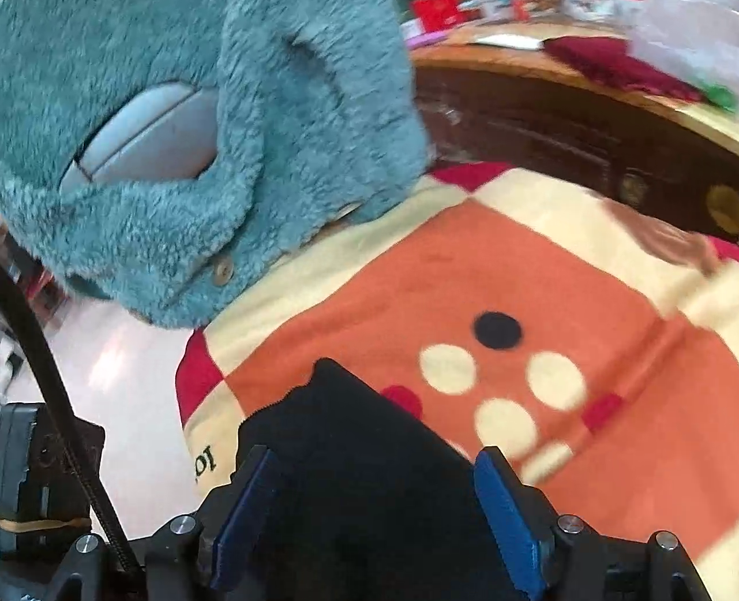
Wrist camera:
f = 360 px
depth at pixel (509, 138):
754 millimetres.
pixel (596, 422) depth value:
144 millimetres.
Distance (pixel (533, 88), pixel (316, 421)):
732 millimetres.
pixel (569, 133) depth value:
576 millimetres.
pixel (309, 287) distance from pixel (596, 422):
225 millimetres.
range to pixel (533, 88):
573 millimetres.
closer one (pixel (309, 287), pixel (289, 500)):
Pixel (289, 500).
